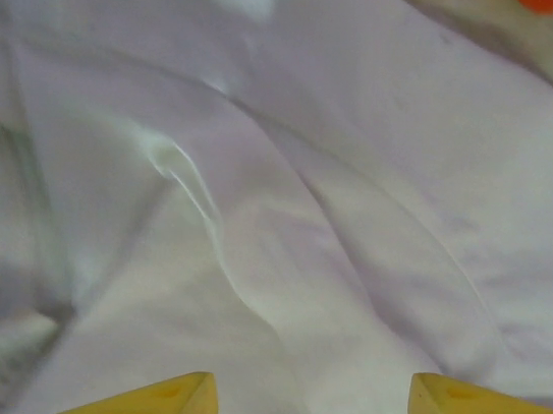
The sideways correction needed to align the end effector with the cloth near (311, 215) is 1 mm to the left.
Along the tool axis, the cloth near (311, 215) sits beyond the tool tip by 69 mm.
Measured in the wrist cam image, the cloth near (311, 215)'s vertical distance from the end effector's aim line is 8 mm up.
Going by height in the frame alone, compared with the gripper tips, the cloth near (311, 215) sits higher.
